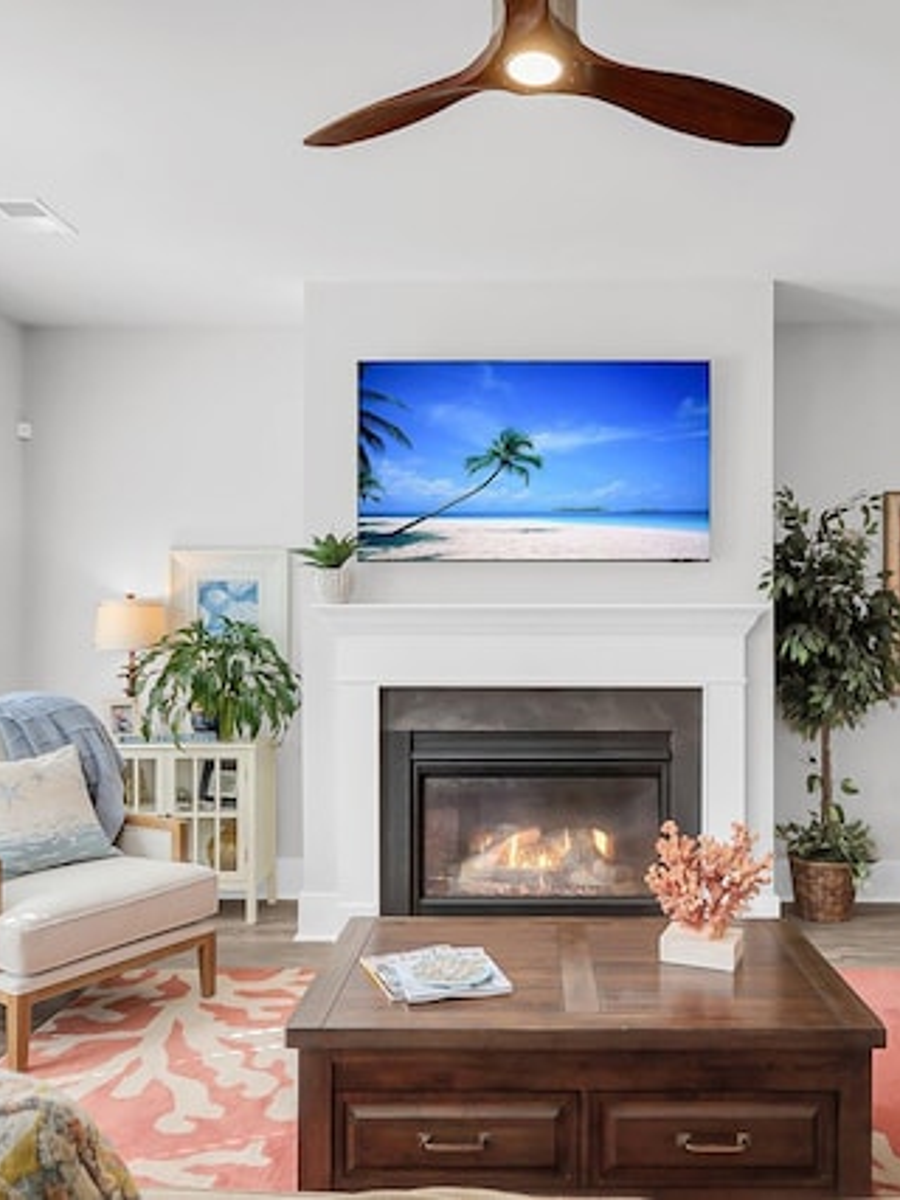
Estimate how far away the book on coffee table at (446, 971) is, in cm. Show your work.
Edge pixels: (371, 979), (501, 968)
Real size ≈ 28.5 cm
Apparent size = √((501 − 371)² + (979 − 968)²) = 130 px
Focal length ≈ 1110 px
Depth = focal length × real size ÷ apparent size = 1110 × 28.5 ÷ 130 = 243.3 cm
